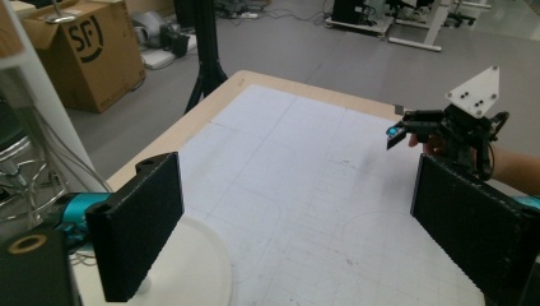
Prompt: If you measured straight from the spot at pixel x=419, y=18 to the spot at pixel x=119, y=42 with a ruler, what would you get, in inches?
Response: 126.4

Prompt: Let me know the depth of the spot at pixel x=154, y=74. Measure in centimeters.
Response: 209.0

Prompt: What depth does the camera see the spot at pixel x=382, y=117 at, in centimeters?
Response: 65.5

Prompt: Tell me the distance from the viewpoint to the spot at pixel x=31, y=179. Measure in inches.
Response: 45.0

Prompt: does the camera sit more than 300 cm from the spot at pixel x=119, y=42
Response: no

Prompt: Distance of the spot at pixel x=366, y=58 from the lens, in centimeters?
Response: 244.2

